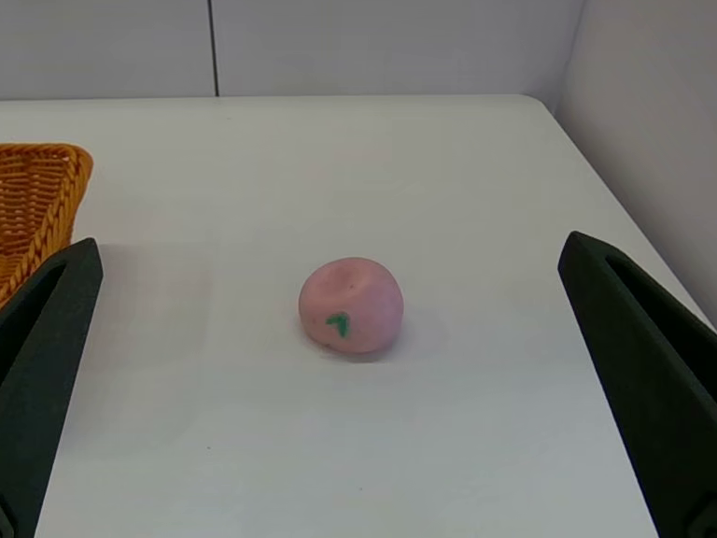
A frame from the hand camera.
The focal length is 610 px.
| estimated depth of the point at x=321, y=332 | 37.1 cm |
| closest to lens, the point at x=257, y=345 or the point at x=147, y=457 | The point at x=147, y=457 |
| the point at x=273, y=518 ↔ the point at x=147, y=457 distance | 7.5 cm |
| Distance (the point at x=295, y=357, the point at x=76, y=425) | 13.8 cm |
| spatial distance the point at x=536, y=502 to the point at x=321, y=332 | 14.9 cm |
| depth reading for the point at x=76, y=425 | 31.3 cm |
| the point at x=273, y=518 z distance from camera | 29.4 cm |
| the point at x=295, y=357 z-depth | 37.5 cm |
